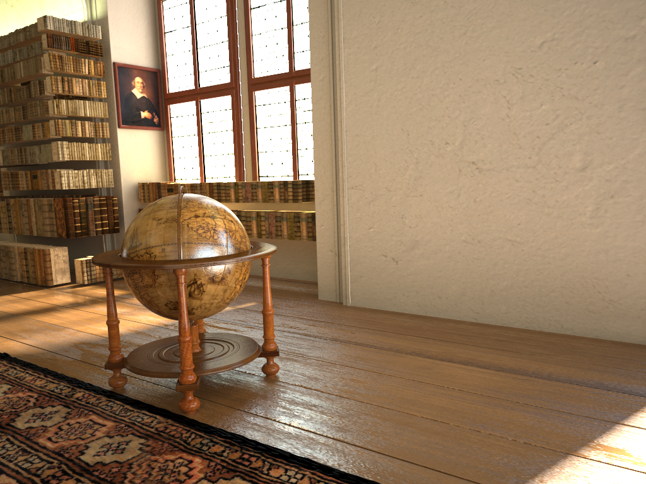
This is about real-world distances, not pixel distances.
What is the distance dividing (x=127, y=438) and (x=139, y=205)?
6492 millimetres

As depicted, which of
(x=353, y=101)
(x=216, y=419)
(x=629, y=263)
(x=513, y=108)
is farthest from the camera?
(x=353, y=101)

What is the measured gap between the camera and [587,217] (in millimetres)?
4794

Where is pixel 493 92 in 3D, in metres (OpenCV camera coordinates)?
(1.56, -1.48, 5.13)

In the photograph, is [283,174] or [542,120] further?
[283,174]

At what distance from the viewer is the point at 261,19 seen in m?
7.88

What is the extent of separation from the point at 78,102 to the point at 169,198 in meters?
5.39

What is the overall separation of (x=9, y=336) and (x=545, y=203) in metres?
5.28

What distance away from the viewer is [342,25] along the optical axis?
5.98m

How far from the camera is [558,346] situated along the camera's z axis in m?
4.67

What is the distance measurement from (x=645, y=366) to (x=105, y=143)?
25.2 ft

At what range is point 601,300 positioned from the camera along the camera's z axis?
15.8 feet

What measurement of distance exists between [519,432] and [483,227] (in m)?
2.55

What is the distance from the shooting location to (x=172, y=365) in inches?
149

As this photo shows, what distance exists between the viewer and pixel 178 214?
3.60 metres

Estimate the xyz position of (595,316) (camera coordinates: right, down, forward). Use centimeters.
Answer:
(237, 55, 486)

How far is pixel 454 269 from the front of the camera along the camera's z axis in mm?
5583

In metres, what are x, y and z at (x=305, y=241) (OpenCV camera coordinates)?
(-0.26, -0.16, 7.96)

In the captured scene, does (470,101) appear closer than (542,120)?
No

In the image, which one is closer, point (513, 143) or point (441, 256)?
point (513, 143)

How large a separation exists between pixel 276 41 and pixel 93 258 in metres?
5.10

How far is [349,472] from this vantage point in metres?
2.81

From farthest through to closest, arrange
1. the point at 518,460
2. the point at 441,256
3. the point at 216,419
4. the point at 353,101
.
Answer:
the point at 353,101, the point at 441,256, the point at 216,419, the point at 518,460
